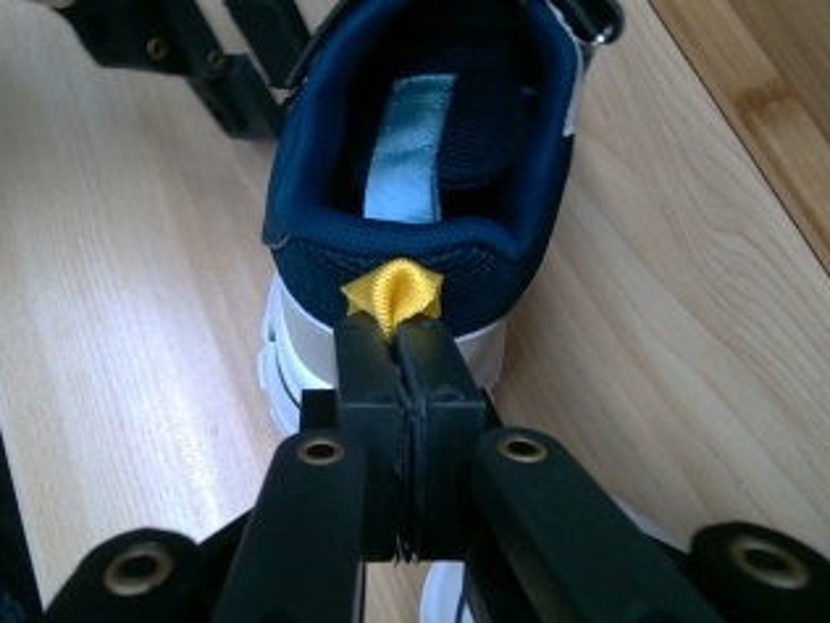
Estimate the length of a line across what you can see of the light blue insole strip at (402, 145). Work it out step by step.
Actual size ≈ 1.5 cm
Opposite edges: (375, 142), (438, 150)
Apparent size = sqrt((438 - 375)^2 + (150 - 142)^2) = 64 px
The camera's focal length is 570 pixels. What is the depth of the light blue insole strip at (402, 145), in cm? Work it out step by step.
Depth = focal length * actual size / apparent size = 570 * 1.5 / 64 = 13.4 cm
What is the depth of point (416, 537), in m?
0.080
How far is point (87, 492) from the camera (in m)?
0.198
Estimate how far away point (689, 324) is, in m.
0.208
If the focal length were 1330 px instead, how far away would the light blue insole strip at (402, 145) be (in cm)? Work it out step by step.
Depth = focal length * actual size / apparent size = 1330 * 1.5 / 64 = 31.2 cm
